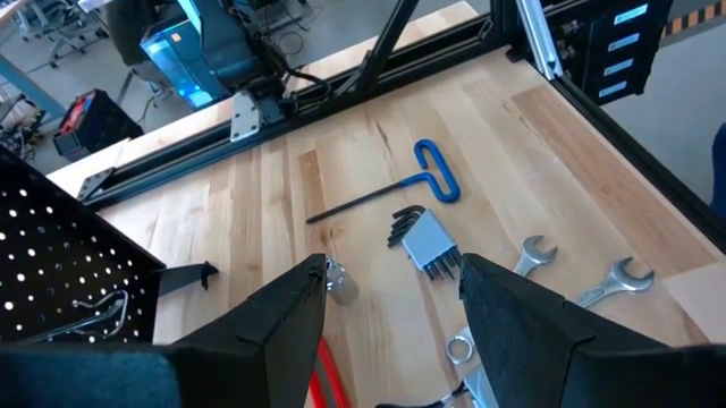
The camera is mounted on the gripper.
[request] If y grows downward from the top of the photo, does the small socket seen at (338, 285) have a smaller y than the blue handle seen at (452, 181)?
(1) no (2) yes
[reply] 1
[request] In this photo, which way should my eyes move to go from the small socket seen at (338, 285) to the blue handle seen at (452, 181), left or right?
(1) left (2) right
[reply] 2
